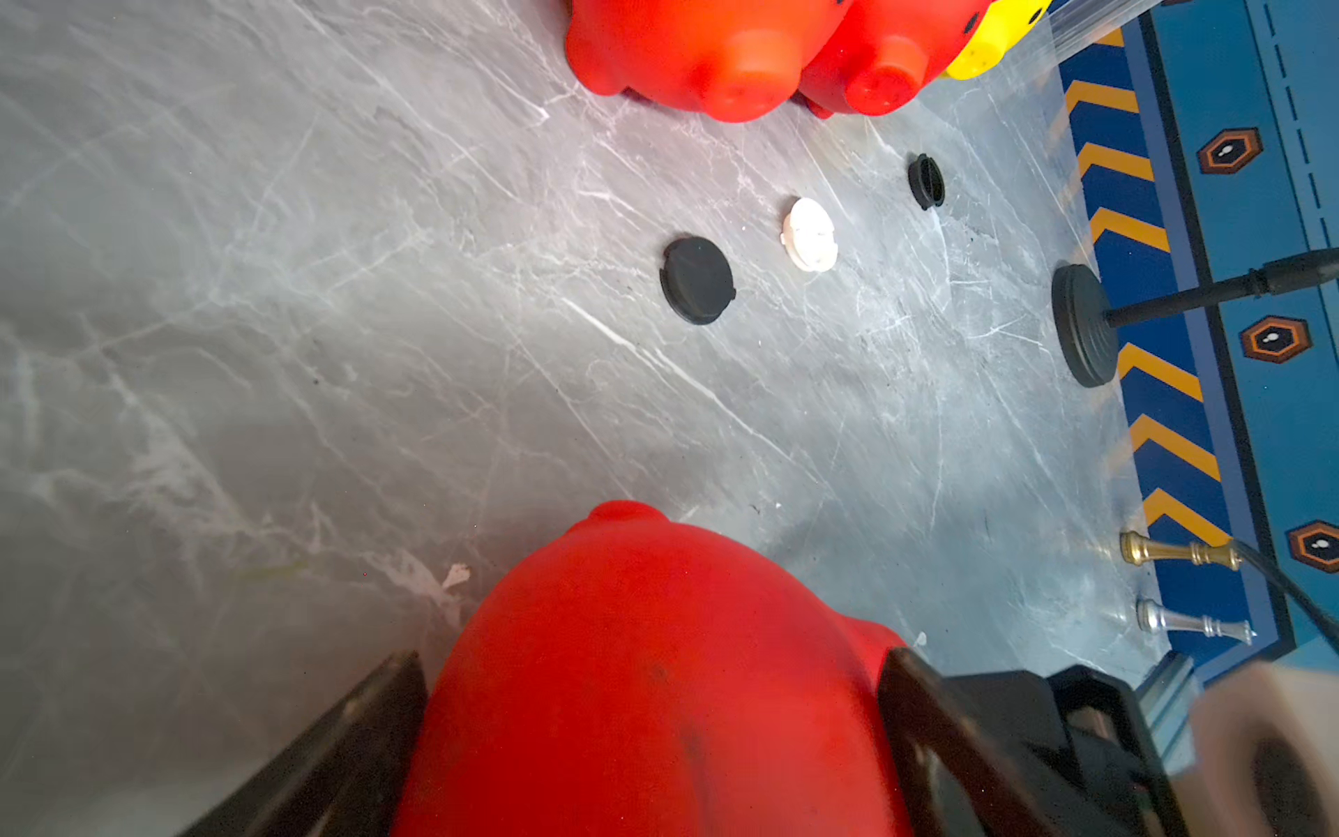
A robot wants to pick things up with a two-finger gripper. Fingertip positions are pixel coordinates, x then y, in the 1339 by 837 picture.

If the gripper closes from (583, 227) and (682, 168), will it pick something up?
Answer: No

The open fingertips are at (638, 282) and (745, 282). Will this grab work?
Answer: Yes

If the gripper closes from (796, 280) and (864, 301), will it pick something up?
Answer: No

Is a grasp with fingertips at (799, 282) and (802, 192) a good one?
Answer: Yes

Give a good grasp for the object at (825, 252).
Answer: [[782, 186], [827, 292]]

